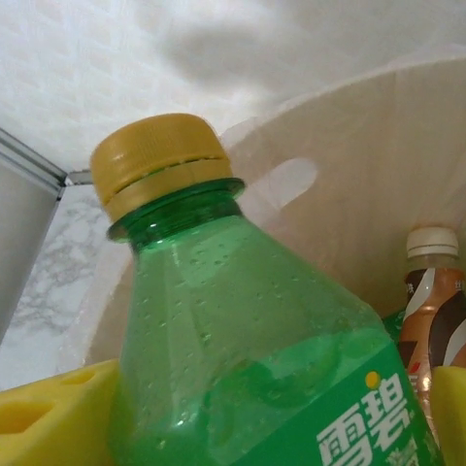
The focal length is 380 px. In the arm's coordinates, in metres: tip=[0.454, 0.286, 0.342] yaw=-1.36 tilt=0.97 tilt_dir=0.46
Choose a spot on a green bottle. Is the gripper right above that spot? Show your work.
Green bottle: pixel (255, 363)
Spot straight below the gripper: (284, 383)
Offset right in the image ≈ 0.005 m, ignoring height (the point only appears left of the landing spot because of the viewpoint)
Offset up in the image ≈ 0.000 m
Image right, in the arm's axes = (cos(yaw), sin(yaw)) = (cos(-1.36), sin(-1.36)) = (0.209, -0.978)
Image up, in the arm's axes = (-sin(yaw), cos(yaw)) = (0.978, 0.209)
Move = offset right × image right + offset up × image up = 0.005 × (0.209, -0.978) + 0.000 × (0.978, 0.209) = (0.001, -0.005) m
New position = tip + move = (0.454, 0.286) + (0.001, -0.005) = (0.455, 0.281) m
Distance to move = √(0.001² + (-0.005)²) = 0.005 m
Lined up (within 0.02 m)? 0.005 < 0.02, so yes
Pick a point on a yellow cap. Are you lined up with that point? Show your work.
Yellow cap: pixel (162, 154)
Spot straight below the gripper: (284, 383)
Offset right in the image ≈ -0.012 m
Offset up in the image ≈ 0.041 m
Image right, in the arm's axes = (cos(yaw), sin(yaw)) = (cos(-1.36), sin(-1.36)) = (0.209, -0.978)
Image up, in the arm's axes = (-sin(yaw), cos(yaw)) = (0.978, 0.209)
Move = offset right × image right + offset up × image up = -0.012 × (0.209, -0.978) + 0.041 × (0.978, 0.209) = (0.038, 0.020) m
New position = tip + move = (0.454, 0.286) + (0.038, 0.020) = (0.492, 0.306) m
Distance to move = √(0.038² + 0.020²) = 0.043 m
Lined up (within 0.02 m)? 0.043 ≥ 0.02, so no
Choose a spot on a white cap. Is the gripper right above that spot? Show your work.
White cap: pixel (432, 240)
Spot straight below the gripper: (284, 383)
Offset right in the image ≈ 0.050 m
Offset up in the image ≈ 0.104 m
Image right, in the arm's axes = (cos(yaw), sin(yaw)) = (cos(-1.36), sin(-1.36)) = (0.209, -0.978)
Image up, in the arm's axes = (-sin(yaw), cos(yaw)) = (0.978, 0.209)
Move = offset right × image right + offset up × image up = 0.050 × (0.209, -0.978) + 0.104 × (0.978, 0.209) = (0.112, -0.027) m
New position = tip + move = (0.454, 0.286) + (0.112, -0.027) = (0.566, 0.259) m
Distance to move = √(0.112² + (-0.027)²) = 0.115 m
Lined up (within 0.02 m)? 0.115 ≥ 0.02, so no
